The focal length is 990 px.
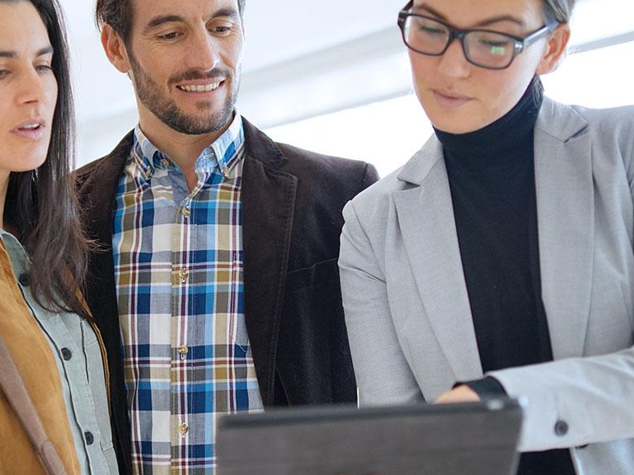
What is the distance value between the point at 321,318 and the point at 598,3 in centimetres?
268

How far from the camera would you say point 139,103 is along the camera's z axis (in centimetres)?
210

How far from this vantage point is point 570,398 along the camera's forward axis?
1.19 metres

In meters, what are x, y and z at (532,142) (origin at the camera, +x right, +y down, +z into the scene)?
(0.32, -0.14, 1.52)

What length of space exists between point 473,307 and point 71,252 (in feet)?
2.57

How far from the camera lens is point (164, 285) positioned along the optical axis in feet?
6.48

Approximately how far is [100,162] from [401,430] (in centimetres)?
142

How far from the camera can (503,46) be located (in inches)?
55.5

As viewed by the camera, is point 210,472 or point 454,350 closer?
point 454,350

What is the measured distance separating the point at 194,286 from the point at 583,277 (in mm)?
852

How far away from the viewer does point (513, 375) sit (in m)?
1.17

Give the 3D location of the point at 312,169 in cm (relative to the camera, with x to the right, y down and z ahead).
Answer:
(-1, -14, 207)

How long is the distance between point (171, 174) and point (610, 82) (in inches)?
102

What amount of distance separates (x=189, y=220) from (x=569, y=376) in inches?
39.1

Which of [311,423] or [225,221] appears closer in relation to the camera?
[311,423]

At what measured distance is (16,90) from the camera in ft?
5.49

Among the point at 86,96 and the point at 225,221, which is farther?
the point at 86,96

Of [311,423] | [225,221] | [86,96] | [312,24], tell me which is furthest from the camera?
[86,96]

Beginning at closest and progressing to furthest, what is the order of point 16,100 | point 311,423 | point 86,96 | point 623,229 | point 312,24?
point 311,423 → point 623,229 → point 16,100 → point 312,24 → point 86,96

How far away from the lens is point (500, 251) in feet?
4.91

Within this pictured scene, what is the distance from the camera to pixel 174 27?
2.01 m

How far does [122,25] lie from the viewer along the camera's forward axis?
6.88ft

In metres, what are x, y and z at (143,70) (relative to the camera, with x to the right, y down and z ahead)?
(-0.36, -0.35, 2.04)
